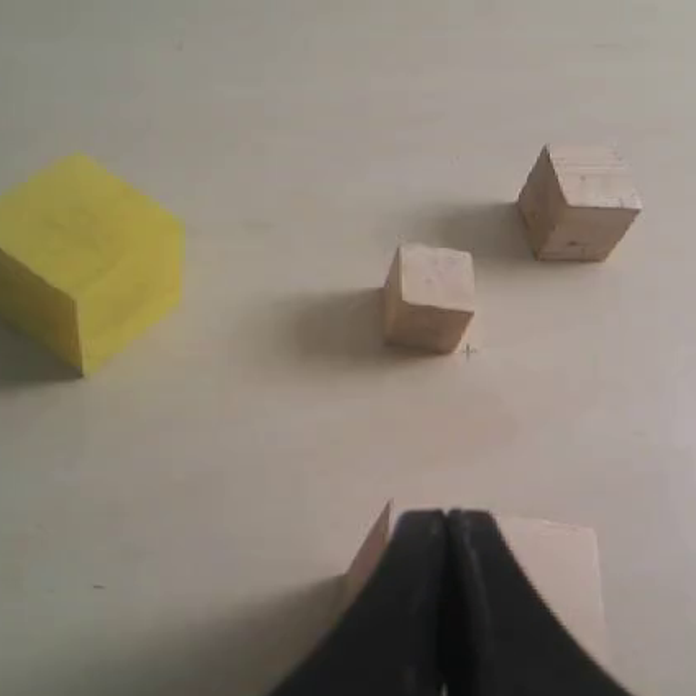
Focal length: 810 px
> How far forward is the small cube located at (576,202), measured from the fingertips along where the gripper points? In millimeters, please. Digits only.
353
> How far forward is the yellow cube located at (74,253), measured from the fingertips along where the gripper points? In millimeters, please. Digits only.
220
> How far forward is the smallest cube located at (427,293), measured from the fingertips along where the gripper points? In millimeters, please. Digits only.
269
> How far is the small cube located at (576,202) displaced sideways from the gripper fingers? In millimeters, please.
right: 72
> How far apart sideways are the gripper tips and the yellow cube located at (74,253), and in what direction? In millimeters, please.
left: 151
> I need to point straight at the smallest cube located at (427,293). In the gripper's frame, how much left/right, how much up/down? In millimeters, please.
left: 10, down: 35
